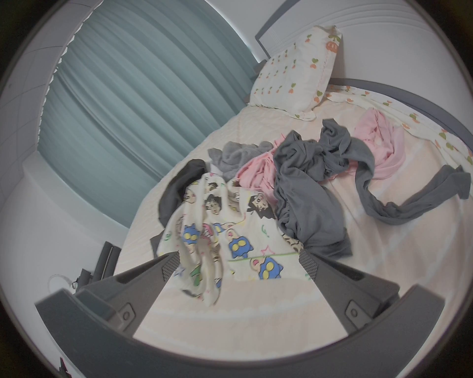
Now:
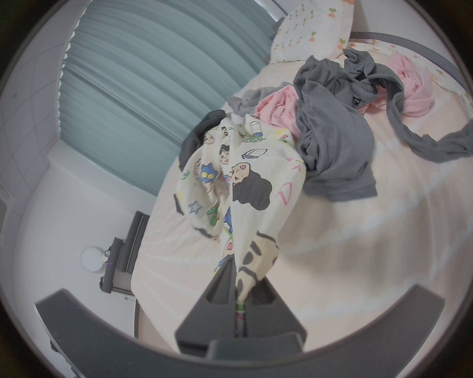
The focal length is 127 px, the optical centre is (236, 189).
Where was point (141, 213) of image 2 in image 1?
[110, 244]
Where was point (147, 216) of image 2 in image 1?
[117, 249]
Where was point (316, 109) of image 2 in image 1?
[294, 193]
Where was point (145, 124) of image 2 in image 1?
[123, 152]
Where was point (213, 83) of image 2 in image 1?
[194, 120]
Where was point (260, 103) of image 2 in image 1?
[241, 169]
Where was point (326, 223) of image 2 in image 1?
[300, 286]
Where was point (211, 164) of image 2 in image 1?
[193, 224]
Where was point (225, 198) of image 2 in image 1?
[207, 258]
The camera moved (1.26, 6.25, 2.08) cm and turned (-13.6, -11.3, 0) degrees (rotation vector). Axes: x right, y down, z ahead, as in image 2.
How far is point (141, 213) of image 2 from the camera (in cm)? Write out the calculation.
Same point in image 1: (110, 244)
Lens distortion: too large to triangulate
Estimated depth ≈ 218.8 cm
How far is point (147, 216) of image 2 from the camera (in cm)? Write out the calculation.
Same point in image 1: (117, 249)
Lens distortion: too large to triangulate
Estimated depth ≈ 223.7 cm
